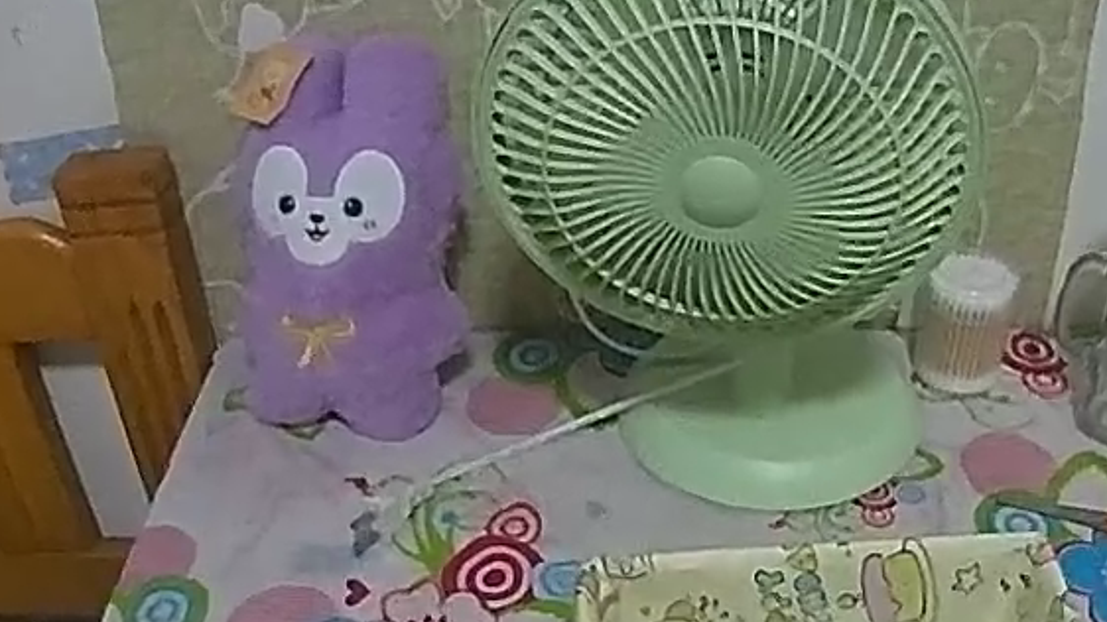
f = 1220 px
Question: A graduated filter darkens the photo progressively toward its bottom edge. Which of the fan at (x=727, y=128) or the purple plush rabbit gets darkened more?
Answer: the purple plush rabbit

Question: After releasing the fan, which way in the camera image should the wrist move to get to the purple plush rabbit, right or left?
Answer: left

Question: Suppose you trimmed away the right half of the picture. Would most of the fan remain?
Answer: no

